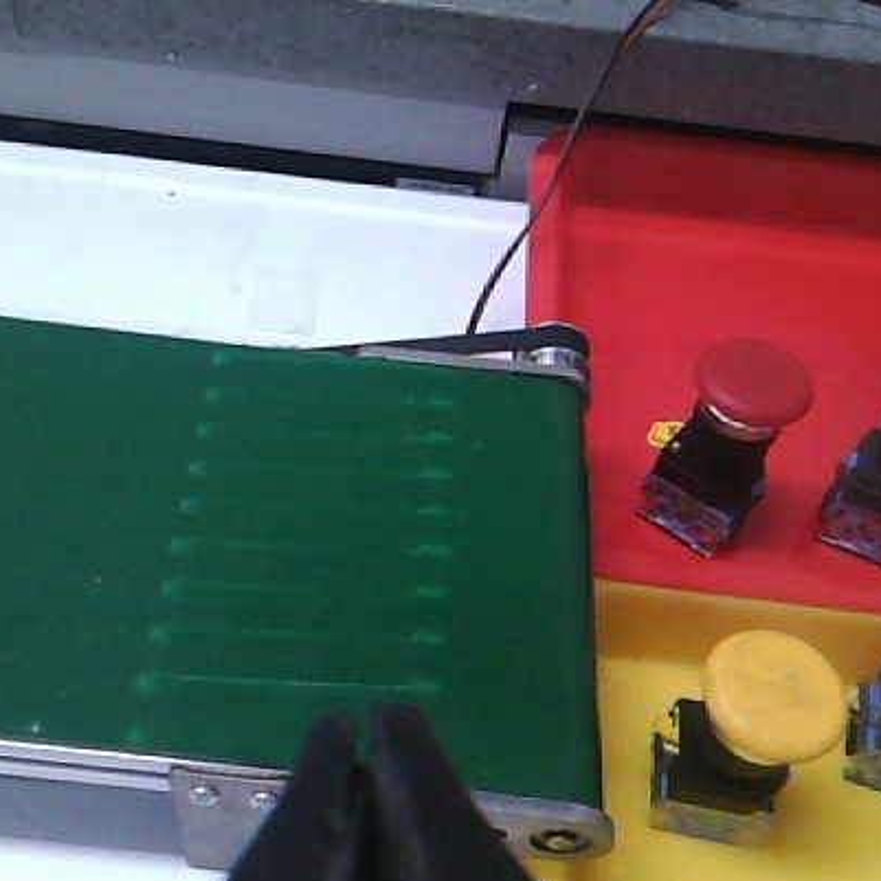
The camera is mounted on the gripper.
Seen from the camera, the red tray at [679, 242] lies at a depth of 0.52 metres.
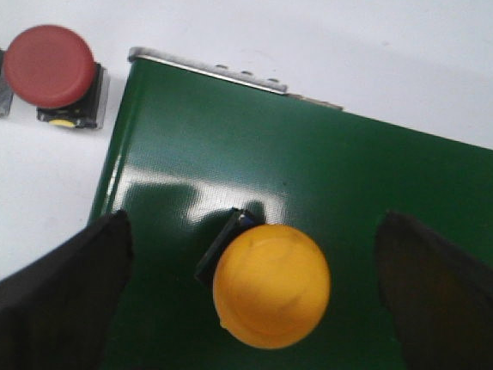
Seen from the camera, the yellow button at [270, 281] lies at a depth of 0.14 metres.
